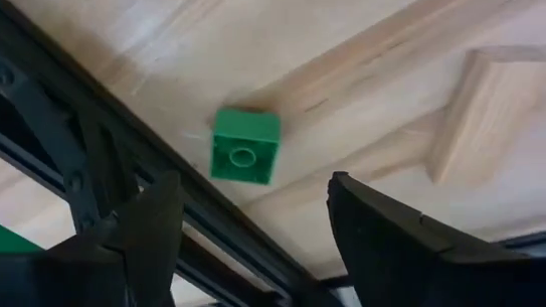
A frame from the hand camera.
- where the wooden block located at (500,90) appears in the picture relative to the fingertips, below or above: above
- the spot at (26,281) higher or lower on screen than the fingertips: lower
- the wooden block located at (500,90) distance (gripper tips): 0.12 meters
